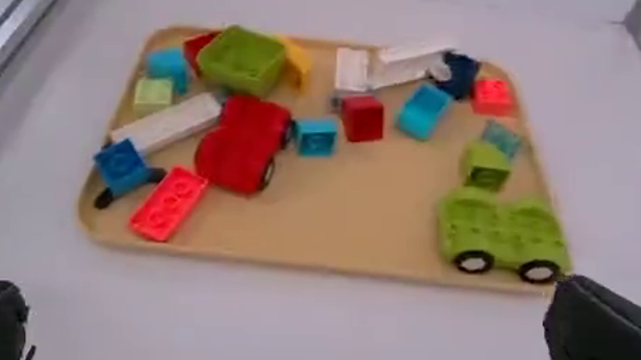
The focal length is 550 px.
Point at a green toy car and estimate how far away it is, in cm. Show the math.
Location: (485, 235)
Opposite edges: (437, 225), (565, 245)
Size in pixels = √((565 - 437)² + (245 - 225)²) = 130 px
Actual size ≈ 9.4 cm
Distance = focal length × actual size / size in pixels = 550 × 9.4 / 130 = 39.8 cm
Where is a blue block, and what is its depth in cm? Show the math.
Location: (316, 135)
Opposite edges: (295, 137), (335, 137)
Size in pixels = 335 - 295 = 40 px
Actual size ≈ 3.5 cm
Distance = focal length × actual size / size in pixels = 550 × 3.5 / 40 = 48.1 cm
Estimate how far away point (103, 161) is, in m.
0.42
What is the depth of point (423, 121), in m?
0.50
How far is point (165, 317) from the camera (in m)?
0.37
